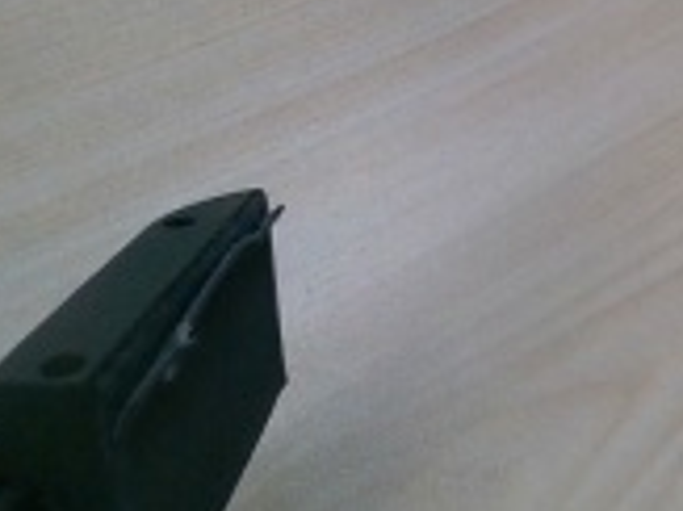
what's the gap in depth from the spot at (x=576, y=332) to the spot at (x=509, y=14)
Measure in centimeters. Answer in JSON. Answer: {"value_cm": 2.8}
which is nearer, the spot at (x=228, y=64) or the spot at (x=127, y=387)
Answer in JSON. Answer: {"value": "spot at (x=127, y=387)"}
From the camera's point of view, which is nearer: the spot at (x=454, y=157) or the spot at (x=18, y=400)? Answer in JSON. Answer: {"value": "spot at (x=18, y=400)"}
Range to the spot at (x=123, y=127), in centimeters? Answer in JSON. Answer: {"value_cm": 16.0}
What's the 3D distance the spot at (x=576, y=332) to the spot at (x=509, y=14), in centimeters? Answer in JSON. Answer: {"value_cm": 7.0}
